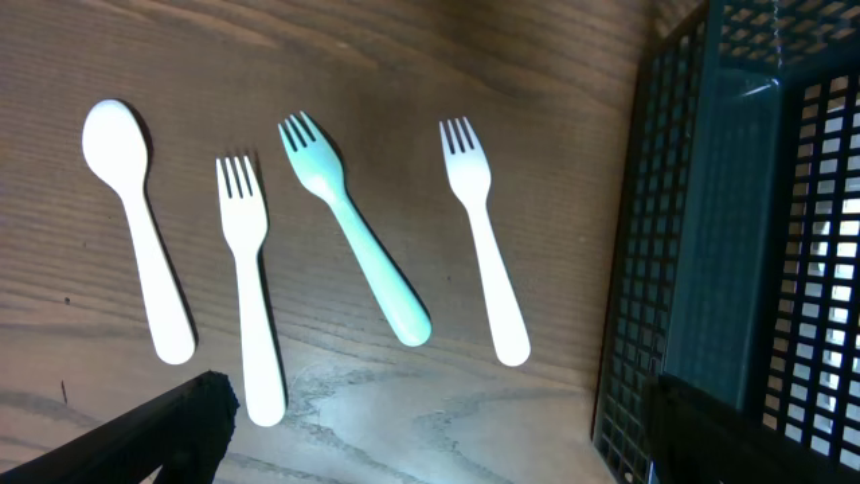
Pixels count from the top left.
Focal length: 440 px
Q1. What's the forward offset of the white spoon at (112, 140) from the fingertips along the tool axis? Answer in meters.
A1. about 0.181m

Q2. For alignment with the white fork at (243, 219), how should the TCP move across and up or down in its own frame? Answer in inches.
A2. 4.5in left and 1.2in down

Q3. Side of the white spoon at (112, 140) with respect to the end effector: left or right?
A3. left

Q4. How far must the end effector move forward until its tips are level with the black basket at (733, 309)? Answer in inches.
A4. about 6.7in

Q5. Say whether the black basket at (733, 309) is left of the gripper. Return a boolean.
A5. false

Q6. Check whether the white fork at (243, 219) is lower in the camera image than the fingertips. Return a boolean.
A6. false

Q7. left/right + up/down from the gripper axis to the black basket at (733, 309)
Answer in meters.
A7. 0.200m right and 0.095m down

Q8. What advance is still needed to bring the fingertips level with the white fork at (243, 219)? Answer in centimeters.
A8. about 16.9cm

